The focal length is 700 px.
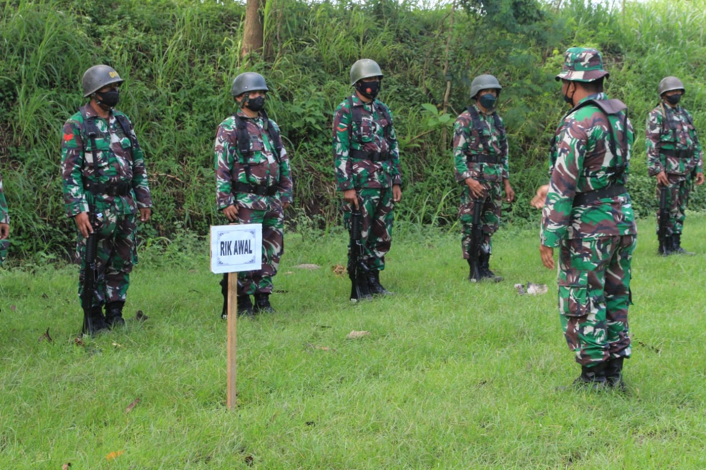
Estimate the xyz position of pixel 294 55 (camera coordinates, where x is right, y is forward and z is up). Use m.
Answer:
(-1.04, 12.46, 3.19)

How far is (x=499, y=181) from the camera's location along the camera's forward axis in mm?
7945

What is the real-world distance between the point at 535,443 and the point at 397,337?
6.66ft

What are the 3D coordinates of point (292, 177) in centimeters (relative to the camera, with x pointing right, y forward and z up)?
(-96, 1120, 92)

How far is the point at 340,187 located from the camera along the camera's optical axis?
6977mm

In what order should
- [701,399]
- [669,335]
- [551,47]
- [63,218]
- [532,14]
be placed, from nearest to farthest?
[701,399], [669,335], [63,218], [532,14], [551,47]

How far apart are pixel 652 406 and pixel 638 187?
1028 centimetres

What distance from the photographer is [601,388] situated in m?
4.31

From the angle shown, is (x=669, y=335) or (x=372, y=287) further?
(x=372, y=287)

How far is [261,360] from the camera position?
5164 millimetres

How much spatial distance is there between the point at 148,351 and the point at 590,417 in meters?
3.25

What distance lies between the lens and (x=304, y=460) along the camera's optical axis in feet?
11.6

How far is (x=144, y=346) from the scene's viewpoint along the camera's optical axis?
555 cm

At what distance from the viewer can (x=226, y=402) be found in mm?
4395

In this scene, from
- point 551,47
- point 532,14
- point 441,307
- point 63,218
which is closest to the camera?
point 441,307

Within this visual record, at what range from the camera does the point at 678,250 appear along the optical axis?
9195mm

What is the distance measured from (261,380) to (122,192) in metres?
2.29

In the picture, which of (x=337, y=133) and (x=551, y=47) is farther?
(x=551, y=47)

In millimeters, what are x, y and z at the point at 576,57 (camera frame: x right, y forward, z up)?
(1365, 4277, 1087)

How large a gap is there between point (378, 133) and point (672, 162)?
14.1 ft

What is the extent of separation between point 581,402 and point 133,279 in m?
5.61

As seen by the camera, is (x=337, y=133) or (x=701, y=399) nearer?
(x=701, y=399)

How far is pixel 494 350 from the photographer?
17.4ft
